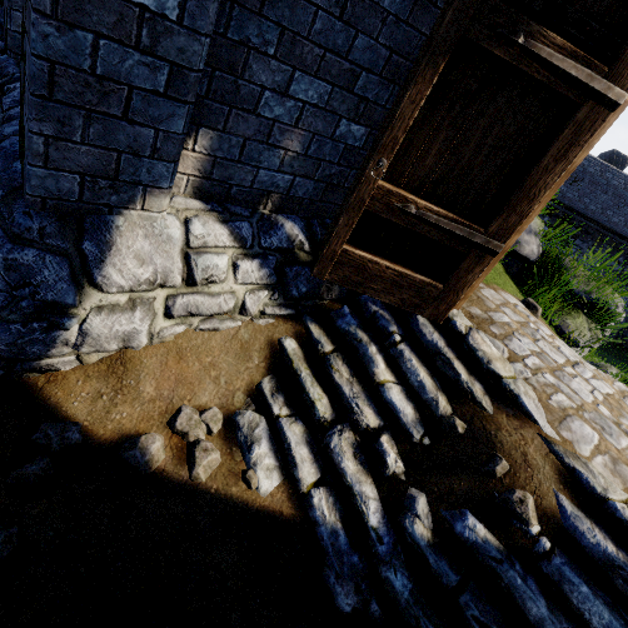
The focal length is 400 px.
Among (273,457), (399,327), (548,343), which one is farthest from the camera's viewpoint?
(548,343)

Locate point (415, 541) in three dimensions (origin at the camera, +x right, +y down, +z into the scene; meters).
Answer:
(0.68, 1.54, 2.75)

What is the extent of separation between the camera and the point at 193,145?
2.83 m

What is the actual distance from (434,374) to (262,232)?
204cm

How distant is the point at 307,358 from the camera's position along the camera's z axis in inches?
146

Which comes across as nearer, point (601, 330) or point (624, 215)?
point (601, 330)

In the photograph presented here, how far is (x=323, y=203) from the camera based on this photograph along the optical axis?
3.83m

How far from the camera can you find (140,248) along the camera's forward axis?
268 centimetres

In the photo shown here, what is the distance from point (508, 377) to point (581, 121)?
7.02 ft

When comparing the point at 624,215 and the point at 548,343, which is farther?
the point at 624,215

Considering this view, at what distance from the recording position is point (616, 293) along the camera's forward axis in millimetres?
7638

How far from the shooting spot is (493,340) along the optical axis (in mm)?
4301

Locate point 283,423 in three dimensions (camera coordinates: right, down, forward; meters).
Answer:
(-0.25, 0.87, 3.19)

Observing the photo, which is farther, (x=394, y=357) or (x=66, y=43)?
(x=394, y=357)

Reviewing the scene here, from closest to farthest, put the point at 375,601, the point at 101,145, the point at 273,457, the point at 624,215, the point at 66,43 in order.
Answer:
the point at 66,43, the point at 101,145, the point at 375,601, the point at 273,457, the point at 624,215

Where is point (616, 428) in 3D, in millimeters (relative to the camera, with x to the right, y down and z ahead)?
(2795, 1063, 3849)

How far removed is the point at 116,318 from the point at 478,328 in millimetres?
3570

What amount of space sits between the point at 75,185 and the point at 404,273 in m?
2.50

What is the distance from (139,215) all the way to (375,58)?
7.03 ft

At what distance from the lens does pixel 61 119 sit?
6.83 ft

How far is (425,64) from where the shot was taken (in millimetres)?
2529

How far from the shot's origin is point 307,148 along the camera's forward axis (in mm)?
3320

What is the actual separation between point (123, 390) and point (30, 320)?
78 cm
